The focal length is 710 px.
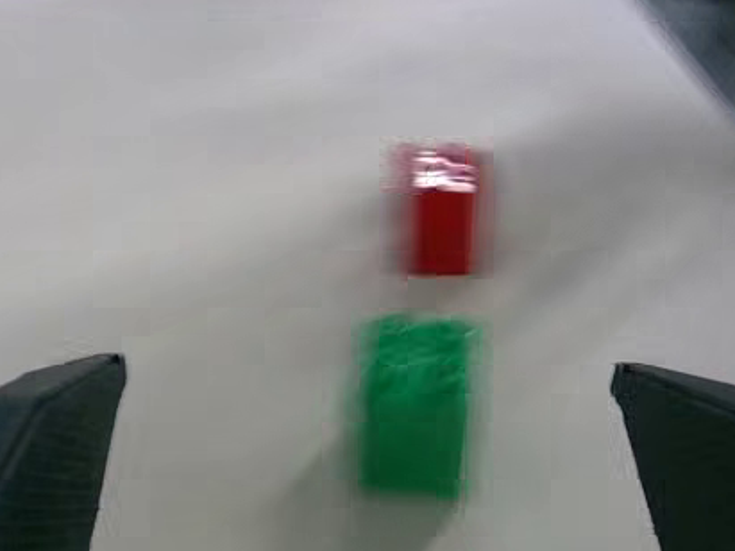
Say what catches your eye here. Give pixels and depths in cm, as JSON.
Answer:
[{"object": "green cube", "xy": [417, 403], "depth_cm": 16.5}]

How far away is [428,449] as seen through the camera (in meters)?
0.170

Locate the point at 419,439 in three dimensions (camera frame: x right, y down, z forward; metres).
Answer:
(0.012, 0.040, 0.169)

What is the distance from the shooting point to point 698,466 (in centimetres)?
8.1

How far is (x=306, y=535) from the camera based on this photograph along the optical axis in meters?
0.169

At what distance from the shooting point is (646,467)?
95 mm

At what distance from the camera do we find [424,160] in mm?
261

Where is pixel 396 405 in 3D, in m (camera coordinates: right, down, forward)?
(0.007, 0.031, 0.165)

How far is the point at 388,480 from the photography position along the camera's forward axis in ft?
0.582

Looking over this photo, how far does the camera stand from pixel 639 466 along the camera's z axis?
3.83 inches

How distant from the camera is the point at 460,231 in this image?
0.826ft
